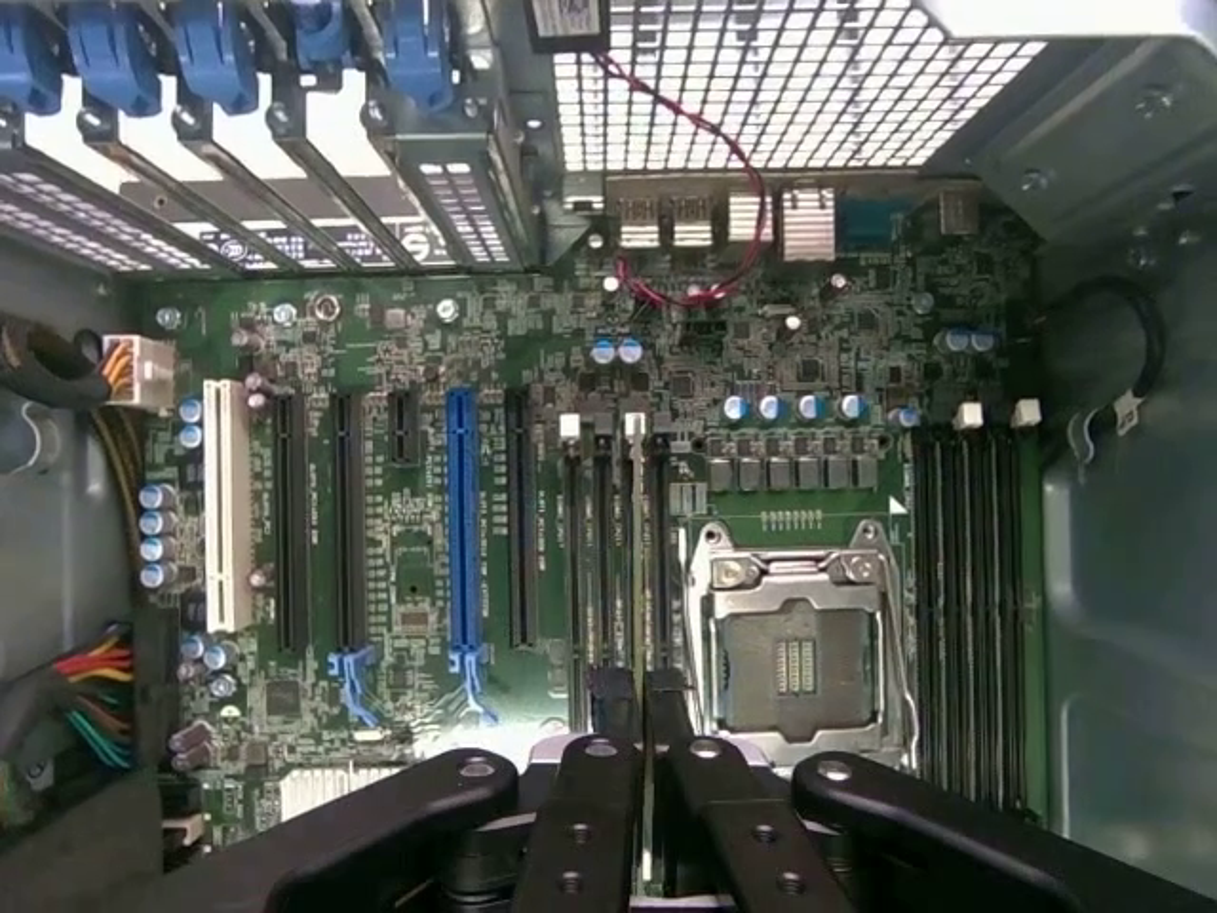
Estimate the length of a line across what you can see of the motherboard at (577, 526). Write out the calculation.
True size ≈ 27.1 cm
Endpoints: (163, 567), (916, 493)
Size in pixels = √((916 - 163)² + (567 - 493)²) = 757 px
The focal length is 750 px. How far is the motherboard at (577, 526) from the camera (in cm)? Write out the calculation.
Depth = focal length × true size / size in pixels = 750 × 27.1 / 757 = 26.8 cm
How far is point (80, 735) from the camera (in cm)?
23.3
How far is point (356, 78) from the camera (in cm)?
16.1
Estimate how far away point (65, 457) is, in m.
0.239
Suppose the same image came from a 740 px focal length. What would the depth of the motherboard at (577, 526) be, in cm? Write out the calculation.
Depth = focal length × true size / size in pixels = 740 × 27.1 / 757 = 26.5 cm
